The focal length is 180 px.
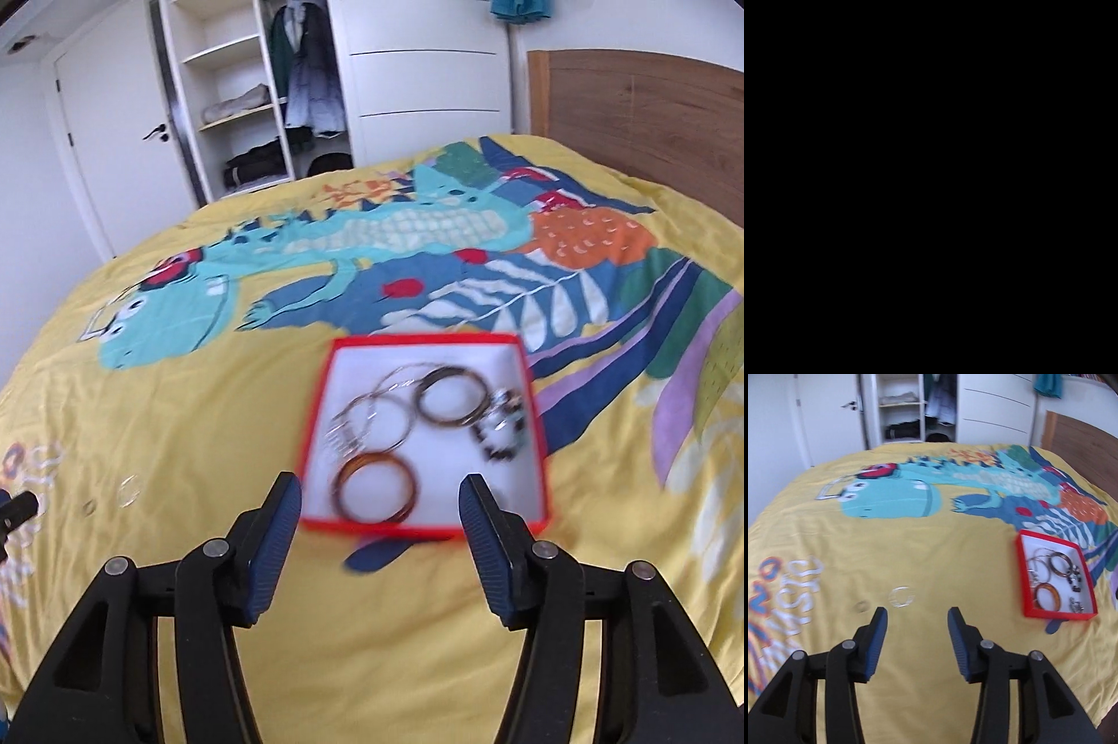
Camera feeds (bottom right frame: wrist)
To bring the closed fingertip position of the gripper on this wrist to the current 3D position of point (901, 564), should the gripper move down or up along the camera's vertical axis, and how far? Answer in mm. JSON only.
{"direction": "up", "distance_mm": 29}

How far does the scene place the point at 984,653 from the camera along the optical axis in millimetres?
72

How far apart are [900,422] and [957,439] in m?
0.699

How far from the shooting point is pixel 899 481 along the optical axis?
1.936 ft

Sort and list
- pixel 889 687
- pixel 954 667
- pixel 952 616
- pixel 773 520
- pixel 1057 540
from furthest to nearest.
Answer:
1. pixel 773 520
2. pixel 1057 540
3. pixel 954 667
4. pixel 889 687
5. pixel 952 616

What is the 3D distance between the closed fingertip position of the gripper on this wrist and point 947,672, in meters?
0.166

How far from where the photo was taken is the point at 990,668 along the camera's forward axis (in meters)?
0.061

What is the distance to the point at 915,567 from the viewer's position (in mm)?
346

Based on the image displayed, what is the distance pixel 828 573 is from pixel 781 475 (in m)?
1.953

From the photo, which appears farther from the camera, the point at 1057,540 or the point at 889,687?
the point at 1057,540

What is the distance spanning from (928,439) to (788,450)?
1679 mm

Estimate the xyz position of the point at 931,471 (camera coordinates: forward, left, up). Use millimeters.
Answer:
(664, -2, 366)

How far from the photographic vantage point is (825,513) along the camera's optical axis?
0.466 m

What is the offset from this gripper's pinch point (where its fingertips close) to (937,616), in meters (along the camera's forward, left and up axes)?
(0.157, -0.019, -0.058)

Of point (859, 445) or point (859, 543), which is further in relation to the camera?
point (859, 445)

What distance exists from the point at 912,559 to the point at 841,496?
0.401 metres

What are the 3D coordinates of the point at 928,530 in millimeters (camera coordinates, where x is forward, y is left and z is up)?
(415, 9, 69)

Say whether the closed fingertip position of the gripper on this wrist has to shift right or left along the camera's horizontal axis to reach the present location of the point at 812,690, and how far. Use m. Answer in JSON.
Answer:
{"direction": "left", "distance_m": 0.042}

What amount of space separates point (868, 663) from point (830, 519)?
492 millimetres

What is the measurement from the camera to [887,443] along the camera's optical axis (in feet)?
4.229

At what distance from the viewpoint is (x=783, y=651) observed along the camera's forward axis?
194mm

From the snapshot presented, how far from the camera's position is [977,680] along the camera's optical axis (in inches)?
2.56

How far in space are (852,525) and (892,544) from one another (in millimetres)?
143

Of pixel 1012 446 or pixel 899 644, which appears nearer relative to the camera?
pixel 899 644

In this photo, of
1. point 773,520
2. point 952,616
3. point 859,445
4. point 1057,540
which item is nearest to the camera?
point 952,616

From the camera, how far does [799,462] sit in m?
1.484

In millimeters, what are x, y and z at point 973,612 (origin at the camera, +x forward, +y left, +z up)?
(291, -73, -93)
